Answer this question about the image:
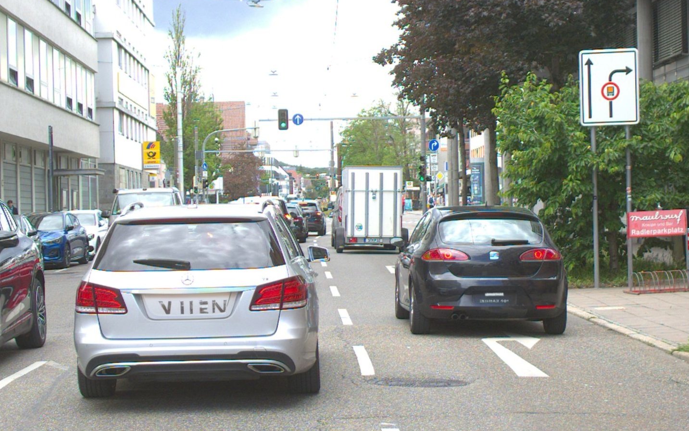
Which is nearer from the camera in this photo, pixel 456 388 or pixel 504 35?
pixel 456 388

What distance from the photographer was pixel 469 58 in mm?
40842

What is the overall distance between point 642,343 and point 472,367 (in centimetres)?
314

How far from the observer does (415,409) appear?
11835mm

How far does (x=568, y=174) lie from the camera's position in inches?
1057

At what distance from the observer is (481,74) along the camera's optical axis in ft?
135

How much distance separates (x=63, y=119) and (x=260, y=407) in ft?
168

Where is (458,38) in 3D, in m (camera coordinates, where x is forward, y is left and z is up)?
(41.90, -2.90, 4.46)

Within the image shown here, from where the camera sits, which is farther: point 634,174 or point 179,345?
point 634,174

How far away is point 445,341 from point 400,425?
6478 mm

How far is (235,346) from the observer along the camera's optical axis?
37.6 feet

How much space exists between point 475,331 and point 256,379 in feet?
25.1

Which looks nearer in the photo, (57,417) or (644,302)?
(57,417)

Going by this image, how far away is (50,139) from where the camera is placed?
197ft

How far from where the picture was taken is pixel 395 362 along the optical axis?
49.7ft

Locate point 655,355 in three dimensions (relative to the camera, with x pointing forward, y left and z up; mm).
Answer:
(16174, -3044, -1363)

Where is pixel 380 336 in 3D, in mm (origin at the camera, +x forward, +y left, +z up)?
(18110, -395, -1328)

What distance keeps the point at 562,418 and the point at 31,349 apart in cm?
768

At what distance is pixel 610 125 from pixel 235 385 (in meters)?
15.2

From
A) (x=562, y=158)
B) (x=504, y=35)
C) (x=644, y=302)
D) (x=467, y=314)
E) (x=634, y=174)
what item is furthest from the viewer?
(x=504, y=35)

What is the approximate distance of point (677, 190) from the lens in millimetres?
26166

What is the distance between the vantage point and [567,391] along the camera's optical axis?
43.0 ft

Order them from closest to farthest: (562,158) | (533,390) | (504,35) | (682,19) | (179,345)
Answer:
(179,345), (533,390), (562,158), (504,35), (682,19)
